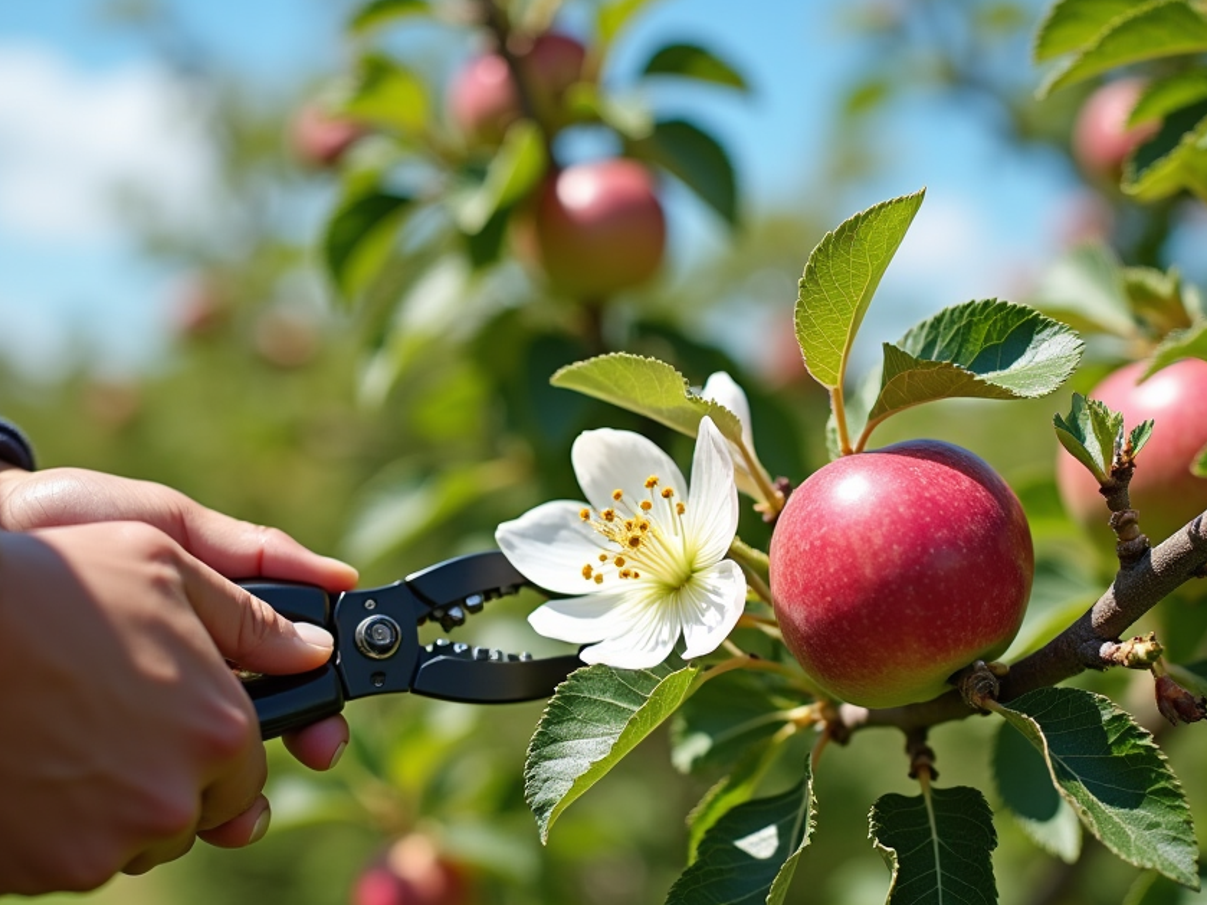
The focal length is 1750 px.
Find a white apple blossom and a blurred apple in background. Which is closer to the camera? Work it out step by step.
White apple blossom: pixel (635, 551), depth ~ 53.9 cm
Blurred apple in background: pixel (596, 228), depth ~ 86.8 cm
Comparison: 53.9 < 86.8
Closer: white apple blossom
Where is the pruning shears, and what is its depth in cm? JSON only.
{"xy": [397, 645], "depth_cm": 57.3}
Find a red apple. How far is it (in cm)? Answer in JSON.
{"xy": [899, 571], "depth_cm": 48.1}
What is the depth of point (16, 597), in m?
0.426
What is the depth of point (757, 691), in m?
0.578
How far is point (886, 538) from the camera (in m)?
0.483
